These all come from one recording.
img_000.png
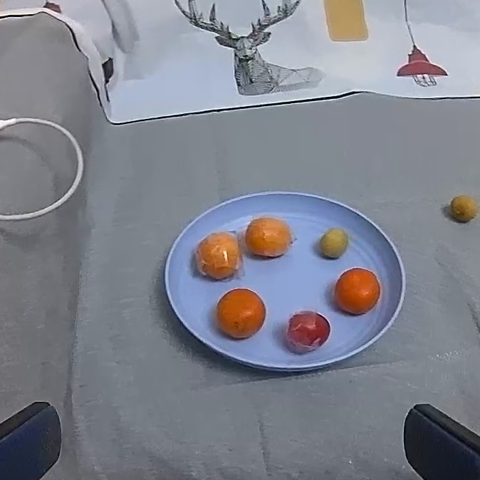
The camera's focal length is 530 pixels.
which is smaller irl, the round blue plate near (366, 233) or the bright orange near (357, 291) bright orange
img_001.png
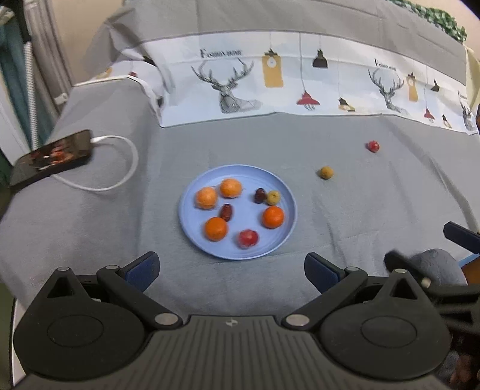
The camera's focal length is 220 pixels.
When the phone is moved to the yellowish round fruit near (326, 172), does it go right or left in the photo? right
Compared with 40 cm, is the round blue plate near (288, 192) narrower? yes
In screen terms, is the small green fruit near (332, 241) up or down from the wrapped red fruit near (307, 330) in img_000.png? up
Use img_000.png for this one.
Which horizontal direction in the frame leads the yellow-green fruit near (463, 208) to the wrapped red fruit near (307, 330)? left
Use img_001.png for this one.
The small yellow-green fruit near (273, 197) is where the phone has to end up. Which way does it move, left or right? right
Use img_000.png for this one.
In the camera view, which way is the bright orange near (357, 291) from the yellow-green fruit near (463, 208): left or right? left
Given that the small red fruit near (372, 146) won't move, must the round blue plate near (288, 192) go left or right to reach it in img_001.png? right
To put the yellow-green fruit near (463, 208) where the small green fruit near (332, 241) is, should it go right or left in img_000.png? left
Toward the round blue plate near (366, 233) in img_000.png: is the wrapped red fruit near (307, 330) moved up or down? up
